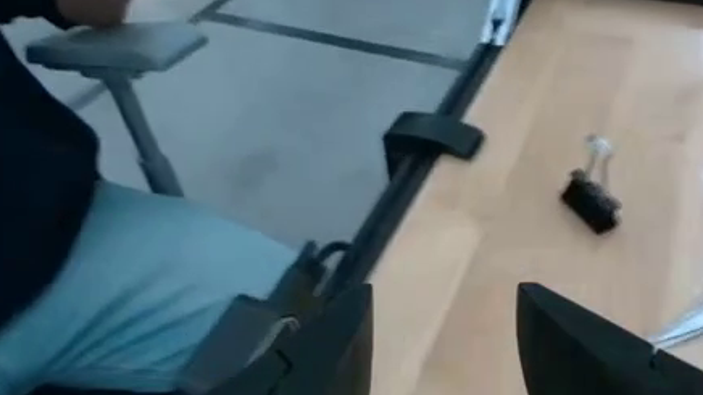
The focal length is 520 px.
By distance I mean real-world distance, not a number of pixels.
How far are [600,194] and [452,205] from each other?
0.080 m

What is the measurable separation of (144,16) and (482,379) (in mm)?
2503

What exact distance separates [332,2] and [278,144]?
92.7cm

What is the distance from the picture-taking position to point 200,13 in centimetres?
232.0

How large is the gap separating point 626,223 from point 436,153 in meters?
0.118

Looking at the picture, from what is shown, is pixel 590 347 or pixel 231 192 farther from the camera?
pixel 231 192

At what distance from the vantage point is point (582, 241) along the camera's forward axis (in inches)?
10.44

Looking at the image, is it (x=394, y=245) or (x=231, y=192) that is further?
(x=231, y=192)

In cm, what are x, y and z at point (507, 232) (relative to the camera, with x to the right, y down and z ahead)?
(8.4, 1.9, 27.6)

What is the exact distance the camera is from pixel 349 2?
2227mm

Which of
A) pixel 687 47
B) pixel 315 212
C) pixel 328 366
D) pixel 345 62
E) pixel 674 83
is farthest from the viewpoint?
pixel 345 62

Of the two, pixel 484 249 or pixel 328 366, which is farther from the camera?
pixel 484 249

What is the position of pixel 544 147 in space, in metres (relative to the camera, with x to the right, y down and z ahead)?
(0.120, -0.031, 0.317)

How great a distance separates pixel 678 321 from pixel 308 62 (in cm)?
181.9

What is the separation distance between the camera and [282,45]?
6.661ft

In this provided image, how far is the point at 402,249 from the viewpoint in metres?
0.280

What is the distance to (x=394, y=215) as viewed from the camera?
297 mm

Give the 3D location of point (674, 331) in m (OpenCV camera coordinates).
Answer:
(0.147, 0.061, 0.222)

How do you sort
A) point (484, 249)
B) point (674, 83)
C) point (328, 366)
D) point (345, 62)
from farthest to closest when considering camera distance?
point (345, 62)
point (674, 83)
point (484, 249)
point (328, 366)

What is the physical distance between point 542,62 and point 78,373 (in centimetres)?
42.1

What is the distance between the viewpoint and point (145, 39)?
1.597 ft

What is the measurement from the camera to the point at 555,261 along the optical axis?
0.259 m

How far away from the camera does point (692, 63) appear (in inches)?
13.93
